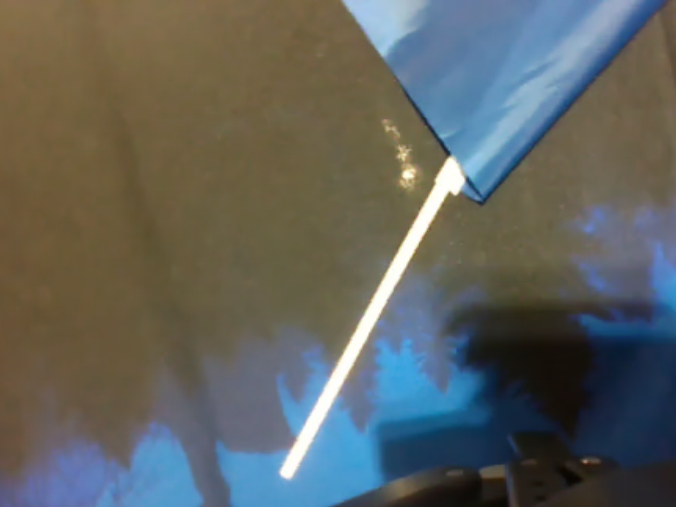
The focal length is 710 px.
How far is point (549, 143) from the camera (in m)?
0.295
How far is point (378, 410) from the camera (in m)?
0.307
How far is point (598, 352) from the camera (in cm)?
30.0
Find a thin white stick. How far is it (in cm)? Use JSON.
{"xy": [449, 182], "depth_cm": 29.8}
